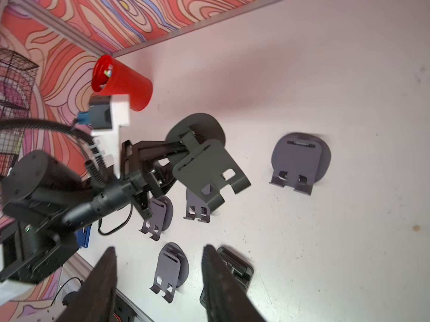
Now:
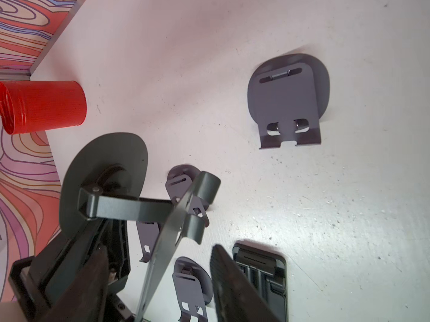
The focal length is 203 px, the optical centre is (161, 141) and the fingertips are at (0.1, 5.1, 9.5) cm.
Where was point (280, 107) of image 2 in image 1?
[293, 163]
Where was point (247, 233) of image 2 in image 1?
[233, 242]
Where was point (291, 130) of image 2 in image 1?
[294, 180]
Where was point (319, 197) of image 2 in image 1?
[295, 234]
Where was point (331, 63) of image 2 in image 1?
[335, 152]
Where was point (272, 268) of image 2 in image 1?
[242, 271]
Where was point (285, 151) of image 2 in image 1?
[284, 194]
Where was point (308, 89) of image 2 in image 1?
[314, 160]
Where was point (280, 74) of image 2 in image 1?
[301, 143]
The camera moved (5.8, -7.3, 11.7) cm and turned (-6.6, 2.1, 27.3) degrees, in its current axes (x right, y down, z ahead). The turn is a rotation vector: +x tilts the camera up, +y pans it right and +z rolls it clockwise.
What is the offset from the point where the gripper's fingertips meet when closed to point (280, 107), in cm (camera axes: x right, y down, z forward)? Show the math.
In image 1: (293, 163)
Lens distortion: small, but non-square pixels can throw off triangulation
Estimated depth ≈ 24.0 cm
Right of the camera ≈ 14.2 cm
Down from the camera ≈ -3.8 cm
Offset = (right, down, depth) - fingertips = (14.2, -3.8, 24.0) - (0.1, 5.1, 9.5) = (14.1, -8.9, 14.5) cm
Is that point where the fingertips would close? no
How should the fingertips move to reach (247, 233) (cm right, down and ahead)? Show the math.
In image 1: (233, 242)
Lens distortion: small
With the camera's turn undone = (233, 242) rotated by (6.6, -2.1, -27.3) degrees = (253, 174)
Disparity in y = 174 - 233 = -59 px
Pixels from centre = 174 - 141 = 33 px
Depth = (focal length × move down - pixels from centre × move ahead) / disparity = (203 × (-7.3) - 33 × 11.7) / (-59) = (-1481.9 - 386.1) / (-59) = -1868 / (-59) = 31.7 cm
Right of the camera ≈ 13.5 cm
Down from the camera ≈ 13.4 cm
Offset = (right, down, depth) - fingertips = (13.5, 13.4, 31.7) - (0.1, 5.1, 9.5) = (13.4, 8.3, 22.2) cm
Is that point where the fingertips would close? no
